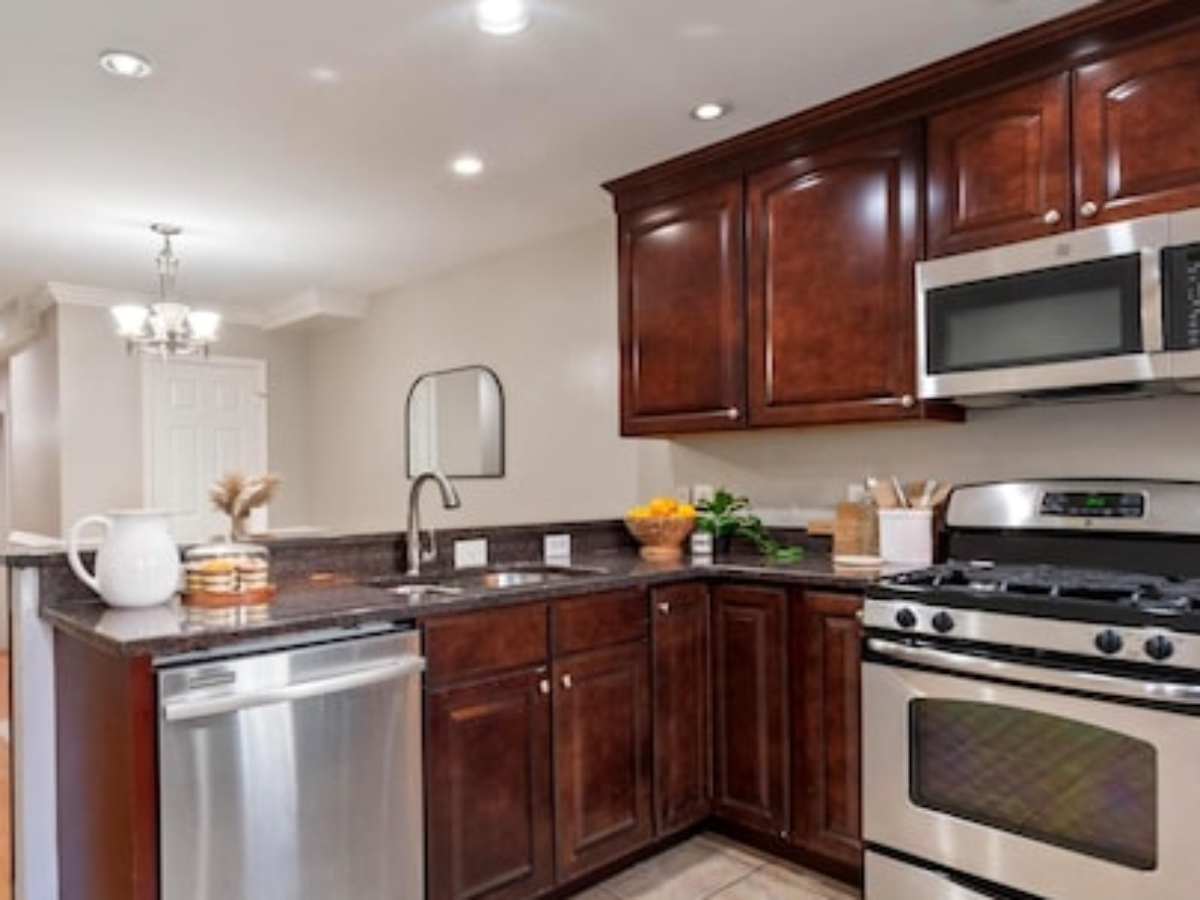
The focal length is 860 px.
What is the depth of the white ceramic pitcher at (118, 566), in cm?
206.6
